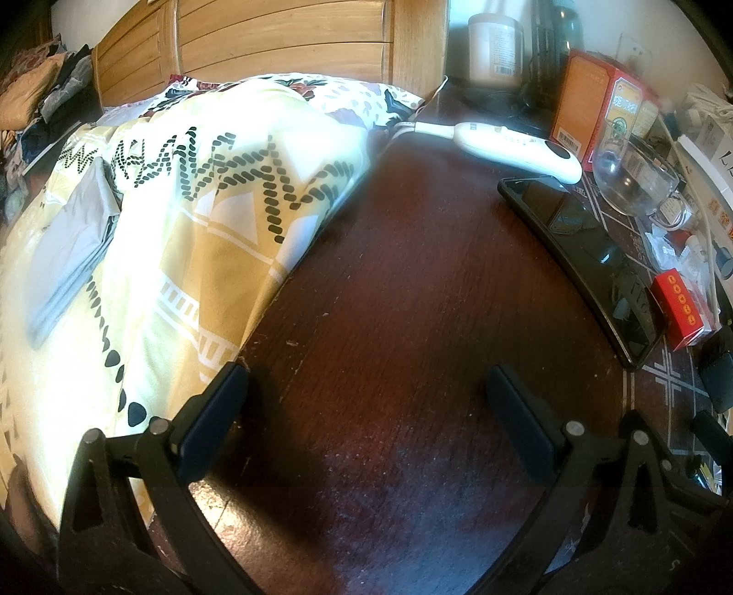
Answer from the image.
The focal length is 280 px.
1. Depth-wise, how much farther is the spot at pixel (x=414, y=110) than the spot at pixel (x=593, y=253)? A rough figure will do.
Something like 24cm.
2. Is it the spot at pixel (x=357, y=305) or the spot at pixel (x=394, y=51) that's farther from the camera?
That would be the spot at pixel (x=394, y=51).
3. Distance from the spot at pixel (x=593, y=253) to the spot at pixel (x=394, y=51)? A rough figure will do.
I'd say 43cm.
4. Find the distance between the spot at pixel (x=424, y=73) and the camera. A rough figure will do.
Close to 35cm.
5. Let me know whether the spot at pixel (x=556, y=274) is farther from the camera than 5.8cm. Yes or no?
Yes
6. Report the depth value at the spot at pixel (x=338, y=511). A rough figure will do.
It's 7cm away.
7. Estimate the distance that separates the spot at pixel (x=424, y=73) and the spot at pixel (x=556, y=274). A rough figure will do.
About 41cm, straight-line.
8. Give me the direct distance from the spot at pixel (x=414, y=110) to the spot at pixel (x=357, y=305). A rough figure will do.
Just about 39cm.
